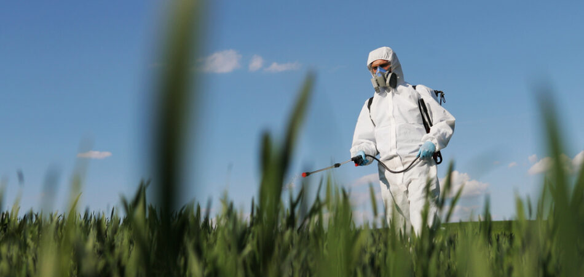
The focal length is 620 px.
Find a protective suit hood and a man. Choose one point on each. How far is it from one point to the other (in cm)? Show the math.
Protective suit hood: pixel (388, 57), depth ≈ 419.7 cm
Man: pixel (402, 139), depth ≈ 408.0 cm
Offset across the image ≈ 56.1 cm
Depth offset = 419.7 - 408.0 = 11.7 cm
Straight-line distance = √(offset across the image² + depth offset²) = √(56.1² + 11.7²) = 57.3 cm
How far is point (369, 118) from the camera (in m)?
4.35
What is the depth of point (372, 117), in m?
4.32
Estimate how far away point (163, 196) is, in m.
1.37
